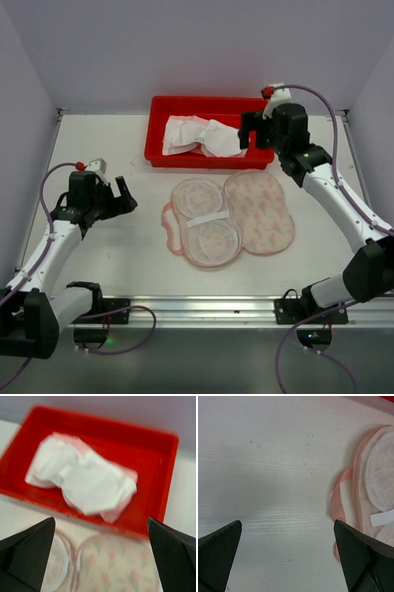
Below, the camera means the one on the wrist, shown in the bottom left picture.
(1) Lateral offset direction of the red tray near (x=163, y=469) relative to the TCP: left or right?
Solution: right
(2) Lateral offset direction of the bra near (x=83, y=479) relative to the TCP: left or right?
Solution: left
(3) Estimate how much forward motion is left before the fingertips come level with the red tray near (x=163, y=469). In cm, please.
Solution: about 23.7 cm
